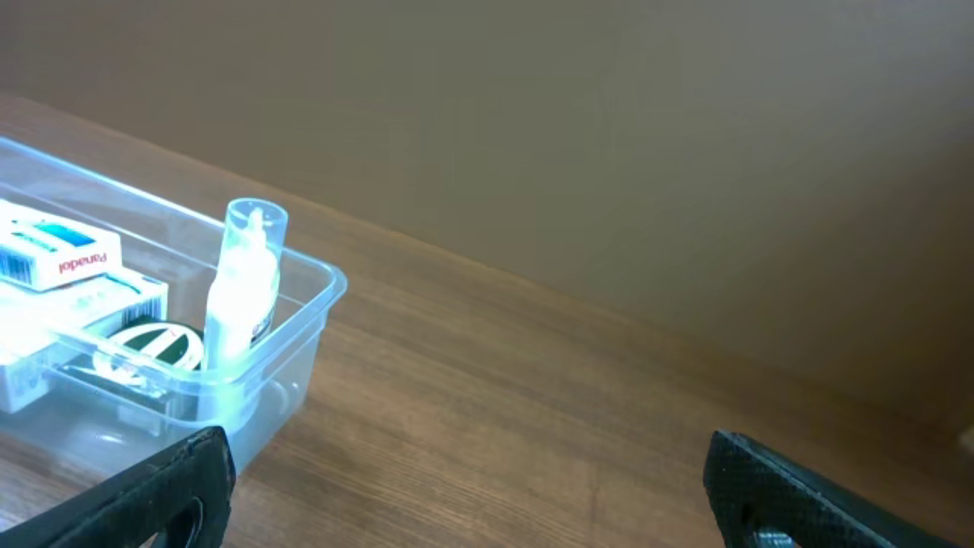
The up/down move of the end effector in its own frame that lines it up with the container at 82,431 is 4.8 in down.
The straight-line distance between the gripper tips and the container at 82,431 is 11.4 in.
